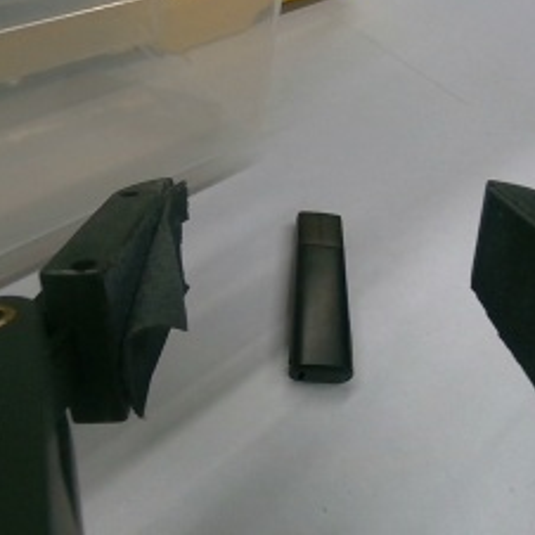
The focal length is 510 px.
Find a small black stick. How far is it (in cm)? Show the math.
Location: (323, 297)
Edges: (292, 297), (346, 297)
Size in pixels = 346 - 292 = 54 px
True size: about 1.7 cm
Depth = focal length * true size / size in pixels = 510 * 1.7 / 54 = 16.1 cm
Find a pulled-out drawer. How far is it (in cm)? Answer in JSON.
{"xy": [36, 119], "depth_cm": 19.7}
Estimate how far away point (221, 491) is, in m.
0.125
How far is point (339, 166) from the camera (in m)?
0.205
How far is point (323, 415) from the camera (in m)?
0.141
